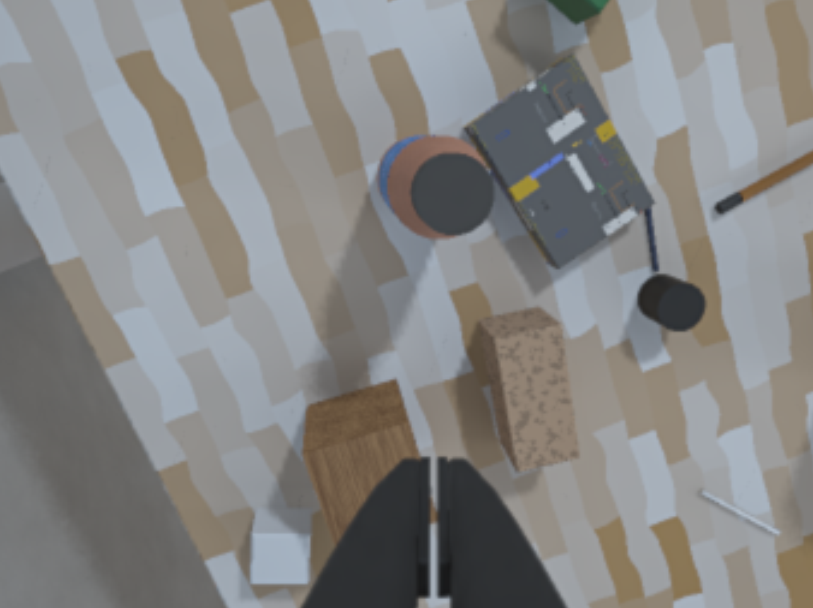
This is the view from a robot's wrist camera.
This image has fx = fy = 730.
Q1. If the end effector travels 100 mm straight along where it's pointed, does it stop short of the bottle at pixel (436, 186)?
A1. Yes

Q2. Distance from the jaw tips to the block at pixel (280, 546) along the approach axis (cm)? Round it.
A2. 18 cm

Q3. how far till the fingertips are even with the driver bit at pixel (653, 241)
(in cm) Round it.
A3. 27 cm

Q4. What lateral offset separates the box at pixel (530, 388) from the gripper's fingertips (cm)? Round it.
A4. Right: 5 cm

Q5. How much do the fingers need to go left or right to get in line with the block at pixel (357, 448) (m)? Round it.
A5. Left: 0.04 m

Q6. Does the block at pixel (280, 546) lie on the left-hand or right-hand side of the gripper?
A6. Left

